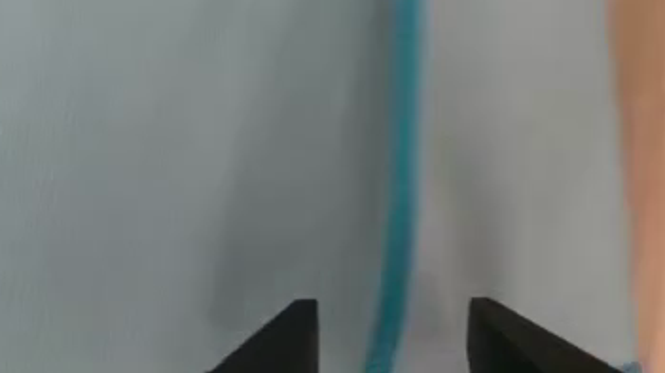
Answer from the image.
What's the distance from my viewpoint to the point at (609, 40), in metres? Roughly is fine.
0.14 metres
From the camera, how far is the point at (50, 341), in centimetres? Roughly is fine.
11 centimetres
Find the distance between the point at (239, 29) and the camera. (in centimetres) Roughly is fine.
12 centimetres
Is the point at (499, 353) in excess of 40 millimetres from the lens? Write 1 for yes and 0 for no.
1
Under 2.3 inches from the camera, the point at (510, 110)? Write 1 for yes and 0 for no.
0
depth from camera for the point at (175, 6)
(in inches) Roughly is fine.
4 inches
